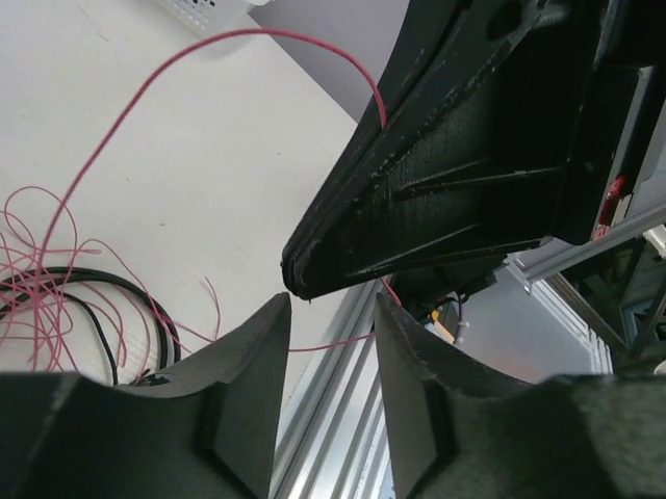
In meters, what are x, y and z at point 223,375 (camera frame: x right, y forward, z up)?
(-0.021, 0.076, -0.022)

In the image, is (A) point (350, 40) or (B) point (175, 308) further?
(A) point (350, 40)

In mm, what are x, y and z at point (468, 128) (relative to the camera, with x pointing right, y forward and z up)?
(36, 110, 35)

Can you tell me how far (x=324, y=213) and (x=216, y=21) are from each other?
1.816ft

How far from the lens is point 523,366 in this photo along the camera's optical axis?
2.197 ft

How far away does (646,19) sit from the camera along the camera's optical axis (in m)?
0.099

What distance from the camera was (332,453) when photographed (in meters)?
0.394

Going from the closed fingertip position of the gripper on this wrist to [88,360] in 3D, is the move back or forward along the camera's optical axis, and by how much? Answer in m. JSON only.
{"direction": "forward", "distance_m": 0.159}

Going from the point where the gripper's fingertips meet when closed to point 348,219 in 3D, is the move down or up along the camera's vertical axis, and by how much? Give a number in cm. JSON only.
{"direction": "up", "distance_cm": 2.7}

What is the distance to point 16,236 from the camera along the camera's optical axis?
31.9 cm

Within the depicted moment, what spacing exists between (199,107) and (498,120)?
481 millimetres

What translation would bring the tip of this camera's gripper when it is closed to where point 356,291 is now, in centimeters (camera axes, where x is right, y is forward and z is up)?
(2.9, 37.9, -2.9)

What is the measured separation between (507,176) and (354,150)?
1.72 inches

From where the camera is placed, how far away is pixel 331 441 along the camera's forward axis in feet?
1.313

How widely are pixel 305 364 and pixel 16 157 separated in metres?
0.325

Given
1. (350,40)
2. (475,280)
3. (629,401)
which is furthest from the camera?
(350,40)

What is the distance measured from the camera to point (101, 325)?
1.065 ft

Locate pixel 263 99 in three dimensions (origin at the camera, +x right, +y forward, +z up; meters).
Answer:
(-0.106, 0.604, 0.233)

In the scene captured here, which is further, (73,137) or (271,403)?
(73,137)

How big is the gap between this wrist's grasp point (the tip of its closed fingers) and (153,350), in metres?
0.251

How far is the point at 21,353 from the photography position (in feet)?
0.935

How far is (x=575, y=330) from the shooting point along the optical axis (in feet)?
2.817

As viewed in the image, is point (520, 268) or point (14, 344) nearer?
point (14, 344)

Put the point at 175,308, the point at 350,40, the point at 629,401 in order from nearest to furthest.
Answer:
1. the point at 629,401
2. the point at 175,308
3. the point at 350,40

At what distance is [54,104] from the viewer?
395 millimetres

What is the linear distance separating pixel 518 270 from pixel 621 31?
0.782 meters

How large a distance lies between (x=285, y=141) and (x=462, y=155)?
502mm
